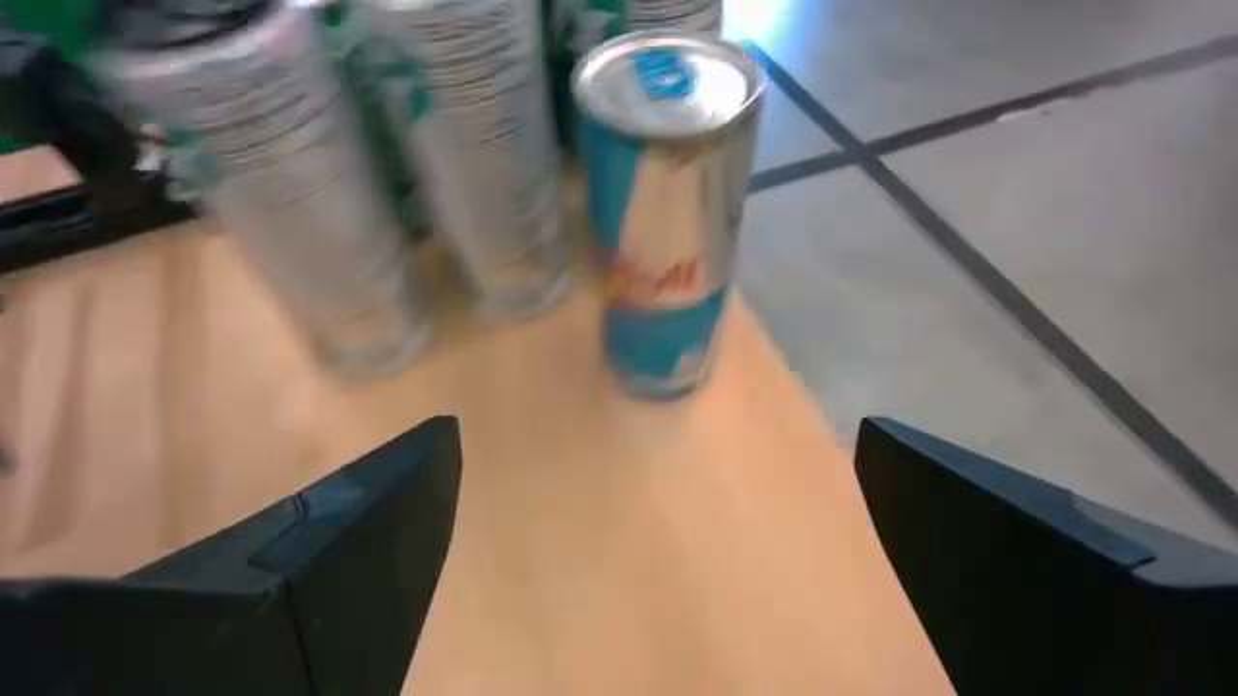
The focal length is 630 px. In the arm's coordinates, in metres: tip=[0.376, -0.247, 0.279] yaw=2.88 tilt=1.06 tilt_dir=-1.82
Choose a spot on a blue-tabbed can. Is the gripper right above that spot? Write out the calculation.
Blue-tabbed can: pixel (668, 86)
Where the gripper would land: (660, 658)
Error right in the picture ≈ 0.005 m
Error up in the picture ≈ 0.114 m
Picture right, in the arm's axes = (cos(yaw), sin(yaw)) = (cos(2.88), sin(2.88)) = (-0.966, 0.259)
Picture up, in the arm's axes = (-sin(yaw), cos(yaw)) = (-0.259, -0.966)
Move = error right × picture right + error up × picture up = 0.005 × (-0.966, 0.259) + 0.114 × (-0.259, -0.966) = (-0.034, -0.109) m
Target = tip + move = (0.376, -0.247) + (-0.034, -0.109) = (0.342, -0.356) m
Distance to move = √((-0.034)² + (-0.109)²) = 0.114 m
Lined up (within 0.02 m)? 0.114 ≥ 0.02, so no
